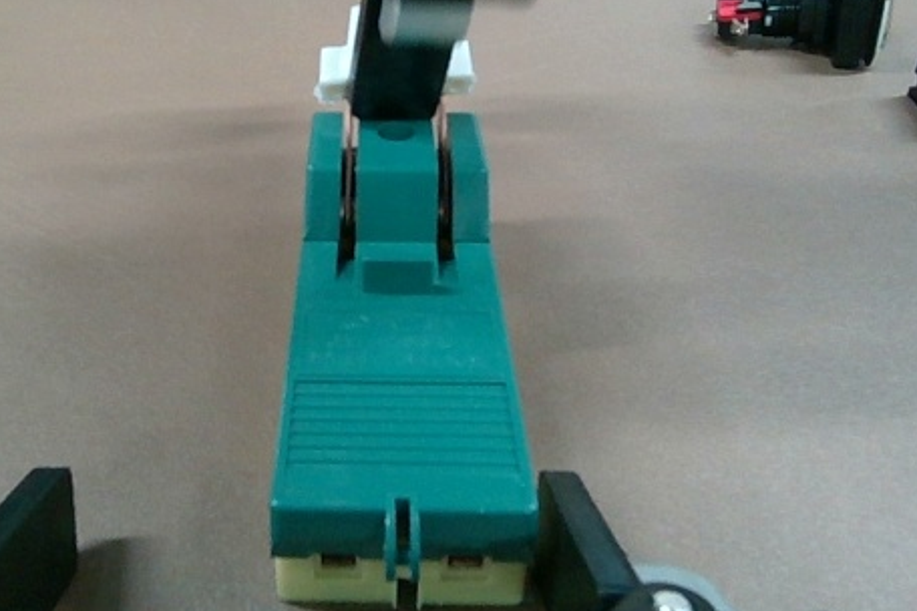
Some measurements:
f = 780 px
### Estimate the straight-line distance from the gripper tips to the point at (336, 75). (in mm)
around 106 millimeters

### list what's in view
A knife switch, a black round part with a red piece on its end, and the dark gripper fingers on a brownish surface.

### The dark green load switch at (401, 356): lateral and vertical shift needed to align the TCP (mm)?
right 20 millimeters, then up 38 millimeters

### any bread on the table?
No, there's no bread in view.

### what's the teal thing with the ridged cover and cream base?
a knife switch

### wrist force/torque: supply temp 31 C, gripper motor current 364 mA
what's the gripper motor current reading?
364 mA

